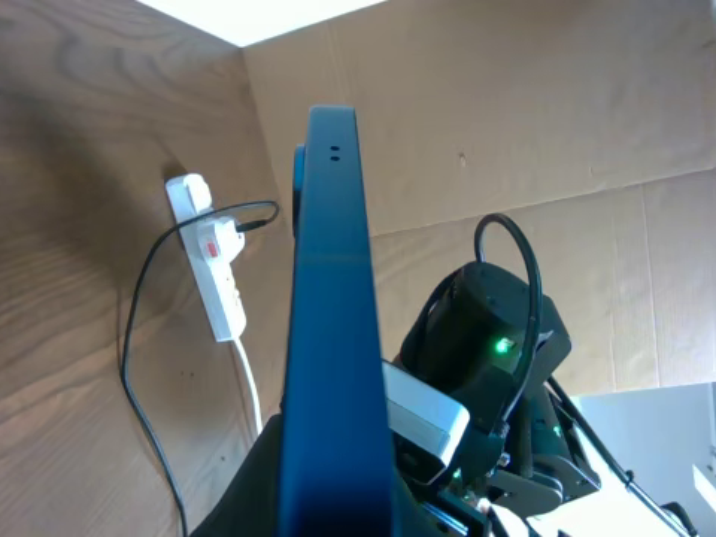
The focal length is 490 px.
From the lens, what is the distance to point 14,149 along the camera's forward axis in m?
0.332

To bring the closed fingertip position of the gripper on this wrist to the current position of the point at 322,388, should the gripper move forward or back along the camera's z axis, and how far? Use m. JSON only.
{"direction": "back", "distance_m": 0.025}

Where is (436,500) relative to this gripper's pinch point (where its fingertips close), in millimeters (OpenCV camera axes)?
(44, 75, 135)

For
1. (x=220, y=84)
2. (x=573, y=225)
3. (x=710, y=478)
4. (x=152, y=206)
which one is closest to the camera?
(x=152, y=206)

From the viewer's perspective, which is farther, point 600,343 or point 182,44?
point 600,343

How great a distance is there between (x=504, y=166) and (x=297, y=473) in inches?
35.49

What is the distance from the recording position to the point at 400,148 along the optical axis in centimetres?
91.1

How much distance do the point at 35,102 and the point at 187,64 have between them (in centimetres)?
33.3

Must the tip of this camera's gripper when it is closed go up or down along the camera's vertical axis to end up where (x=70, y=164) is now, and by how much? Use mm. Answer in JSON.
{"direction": "up", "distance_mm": 121}

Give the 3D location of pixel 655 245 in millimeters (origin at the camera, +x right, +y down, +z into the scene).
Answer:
(529, -41, 899)

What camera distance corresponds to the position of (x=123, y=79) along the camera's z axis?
19.28 inches

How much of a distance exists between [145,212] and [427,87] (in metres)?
0.579

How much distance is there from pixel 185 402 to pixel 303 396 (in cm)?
47.9

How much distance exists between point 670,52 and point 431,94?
0.374 meters

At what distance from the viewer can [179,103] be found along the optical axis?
60.8cm

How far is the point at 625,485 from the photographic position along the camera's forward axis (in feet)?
1.178

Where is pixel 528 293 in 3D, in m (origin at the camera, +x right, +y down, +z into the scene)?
(0.098, 0.014, 0.286)

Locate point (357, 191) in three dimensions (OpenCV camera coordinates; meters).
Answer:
(0.000, -0.016, 0.103)

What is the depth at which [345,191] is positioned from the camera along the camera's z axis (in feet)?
0.337

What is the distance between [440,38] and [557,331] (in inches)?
28.26

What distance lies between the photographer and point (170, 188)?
53.5 cm

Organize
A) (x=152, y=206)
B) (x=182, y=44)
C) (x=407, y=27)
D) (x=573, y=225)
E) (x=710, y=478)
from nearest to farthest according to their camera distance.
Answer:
(x=152, y=206), (x=182, y=44), (x=407, y=27), (x=573, y=225), (x=710, y=478)

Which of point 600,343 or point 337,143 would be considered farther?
point 600,343

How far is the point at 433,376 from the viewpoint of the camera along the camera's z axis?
0.273 m

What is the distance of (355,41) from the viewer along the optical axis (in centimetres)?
87.0

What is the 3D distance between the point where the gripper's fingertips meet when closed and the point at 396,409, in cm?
9.2

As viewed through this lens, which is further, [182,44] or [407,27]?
[407,27]
